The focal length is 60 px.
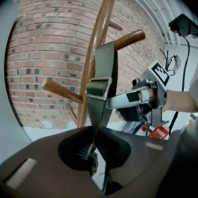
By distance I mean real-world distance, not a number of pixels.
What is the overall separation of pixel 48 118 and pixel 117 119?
972 mm

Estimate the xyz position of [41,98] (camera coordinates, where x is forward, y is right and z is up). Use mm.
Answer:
(346, -472, 1)

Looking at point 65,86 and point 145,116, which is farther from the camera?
point 65,86

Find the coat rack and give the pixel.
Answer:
[93,65]

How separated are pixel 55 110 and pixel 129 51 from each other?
94.5 cm

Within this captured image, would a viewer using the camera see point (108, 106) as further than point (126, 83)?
No

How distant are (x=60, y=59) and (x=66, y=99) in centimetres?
32.3

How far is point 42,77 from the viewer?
0.291 m

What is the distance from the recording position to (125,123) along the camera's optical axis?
3.549 feet

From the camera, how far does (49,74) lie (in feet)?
1.026

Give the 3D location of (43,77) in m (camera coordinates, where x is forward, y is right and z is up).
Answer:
(0.295, -0.398, 0.161)

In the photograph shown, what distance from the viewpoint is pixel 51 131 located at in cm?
52.0

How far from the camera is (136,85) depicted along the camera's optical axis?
0.156 m

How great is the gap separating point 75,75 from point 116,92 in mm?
471

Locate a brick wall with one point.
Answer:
[46,46]

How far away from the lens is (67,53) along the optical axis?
1.004 ft

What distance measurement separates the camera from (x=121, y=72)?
1.826 ft

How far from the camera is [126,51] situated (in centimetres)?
47.1

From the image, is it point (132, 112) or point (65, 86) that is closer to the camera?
point (132, 112)
